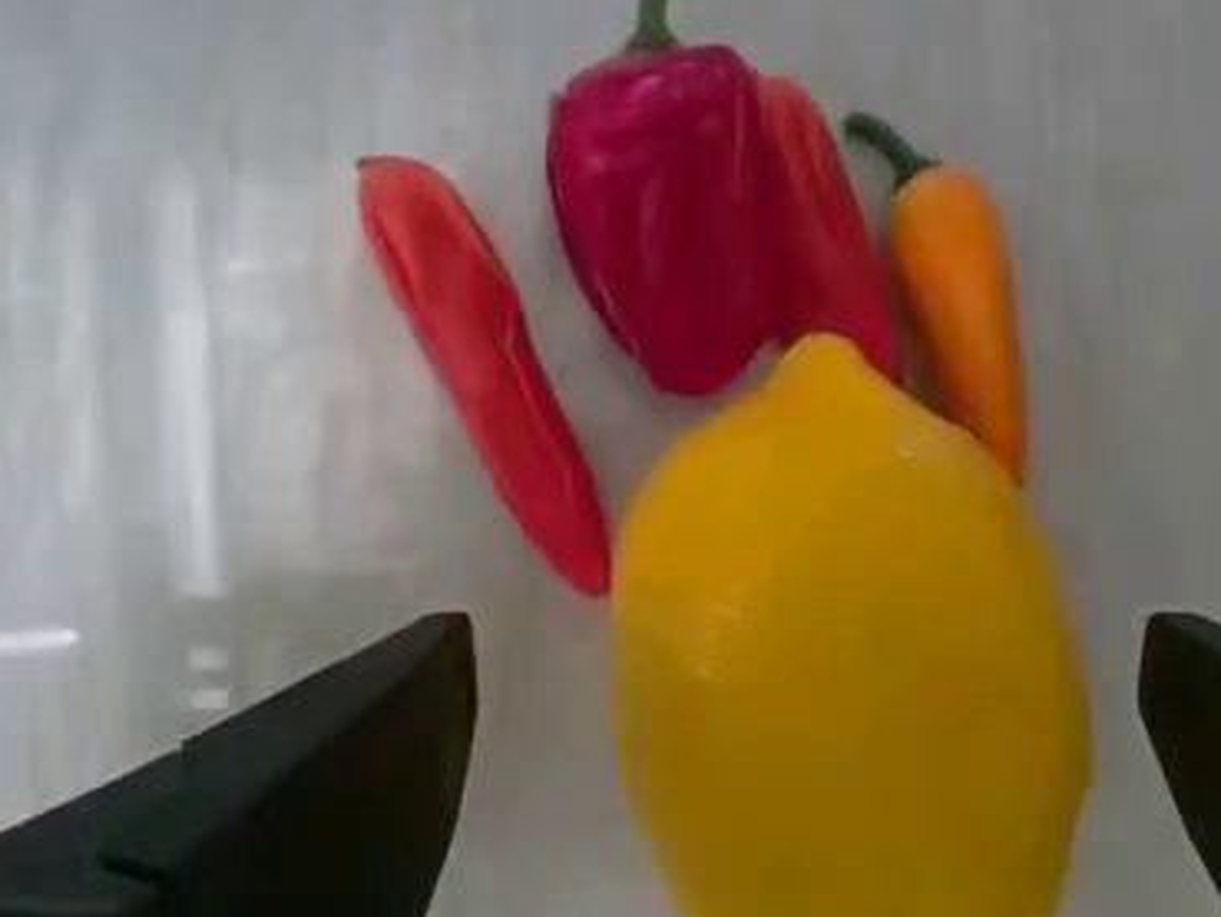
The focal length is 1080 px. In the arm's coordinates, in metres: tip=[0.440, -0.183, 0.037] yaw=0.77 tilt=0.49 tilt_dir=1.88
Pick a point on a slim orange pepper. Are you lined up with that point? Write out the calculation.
Slim orange pepper: at (944, 216)
Where the gripper would land: (812, 681)
Offset right in the picture ≈ 0.022 m
Offset up in the picture ≈ 0.054 m
Picture right, in the arm's axes = (cos(yaw), sin(yaw)) = (cos(0.77), sin(0.77)) = (0.718, 0.696)
Picture up, in the arm's axes = (-sin(yaw), cos(yaw)) = (-0.696, 0.718)
Move = offset right · picture right + offset up · picture up = 0.022 · (0.718, 0.696) + 0.054 · (-0.696, 0.718) = (-0.022, 0.054) m
Target = tip + move = (0.440, -0.183) + (-0.022, 0.054) = (0.418, -0.129) m
Length of the move = √((-0.022)² + 0.054²) = 0.058 m
Lined up (within 0.02 m)? 0.058 ≥ 0.02, so no
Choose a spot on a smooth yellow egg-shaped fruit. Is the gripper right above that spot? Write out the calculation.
Smooth yellow egg-shaped fruit: at (848, 653)
Where the gripper would land: (812, 681)
Offset right in the picture ≈ -0.003 m
Offset up in the picture ≈ 0.004 m
Picture right, in the arm's axes = (cos(yaw), sin(yaw)) = (cos(0.77), sin(0.77)) = (0.718, 0.696)
Picture up, in the arm's axes = (-sin(yaw), cos(yaw)) = (-0.696, 0.718)
Move = offset right · picture right + offset up · picture up = -0.003 · (0.718, 0.696) + 0.004 · (-0.696, 0.718) = (-0.005, 0.001) m
Target = tip + move = (0.440, -0.183) + (-0.005, 0.001) = (0.435, -0.182) m
Length of the move = √((-0.005)² + 0.001²) = 0.005 m
Lined up (within 0.02 m)? 0.005 < 0.02, so yes
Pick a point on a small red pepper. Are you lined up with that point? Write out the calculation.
Small red pepper: at (451, 286)
Where the gripper would land: (812, 681)
Offset right in the picture ≈ -0.037 m
Offset up in the picture ≈ 0.043 m
Picture right, in the arm's axes = (cos(yaw), sin(yaw)) = (cos(0.77), sin(0.77)) = (0.718, 0.696)
Picture up, in the arm's axes = (-sin(yaw), cos(yaw)) = (-0.696, 0.718)
Move = offset right · picture right + offset up · picture up = -0.037 · (0.718, 0.696) + 0.043 · (-0.696, 0.718) = (-0.056, 0.005) m
Target = tip + move = (0.440, -0.183) + (-0.056, 0.005) = (0.384, -0.178) m
Length of the move = √((-0.056)² + 0.005²) = 0.056 m
Lined up (within 0.02 m)? 0.056 ≥ 0.02, so no
